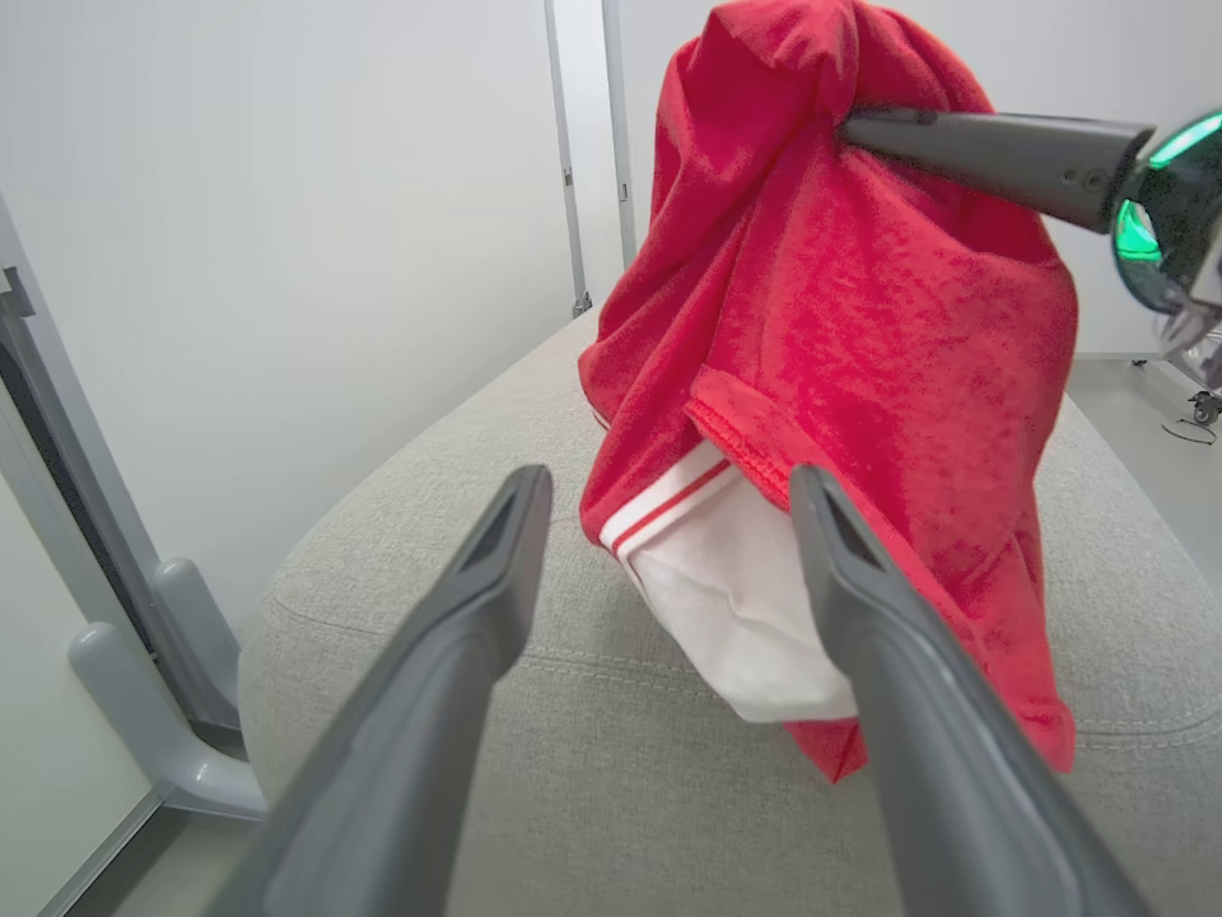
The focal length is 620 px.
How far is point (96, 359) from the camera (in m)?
0.466
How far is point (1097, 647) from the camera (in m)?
0.257
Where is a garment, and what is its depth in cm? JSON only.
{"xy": [843, 320], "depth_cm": 16.9}
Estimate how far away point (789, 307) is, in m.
0.175
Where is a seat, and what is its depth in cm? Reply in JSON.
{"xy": [588, 713], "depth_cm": 27.6}
